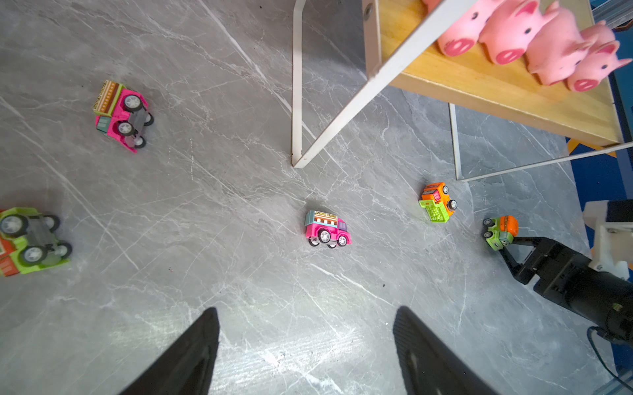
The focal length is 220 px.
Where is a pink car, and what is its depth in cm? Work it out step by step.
Pixel: (326, 228)
Edge pixels: (306, 227), (347, 231)
Size in the image = √((347 - 306)² + (231 - 227)²) = 41 px
Real size ≈ 4.5 cm
Depth = focal length × real size / size in the image = 220 × 4.5 / 41 = 24.1 cm
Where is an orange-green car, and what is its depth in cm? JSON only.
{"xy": [440, 206], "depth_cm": 30.6}
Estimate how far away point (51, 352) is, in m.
0.170
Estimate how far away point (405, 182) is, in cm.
32.3
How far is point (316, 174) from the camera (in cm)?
27.3
